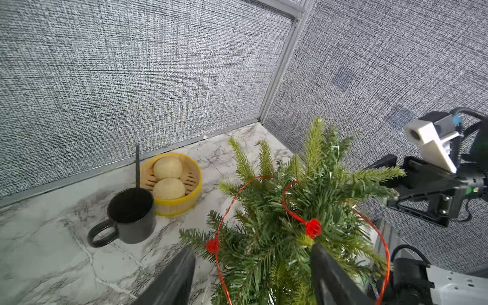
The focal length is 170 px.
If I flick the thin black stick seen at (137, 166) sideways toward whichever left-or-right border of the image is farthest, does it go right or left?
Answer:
right
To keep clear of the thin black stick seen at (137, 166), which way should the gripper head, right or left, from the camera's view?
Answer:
right
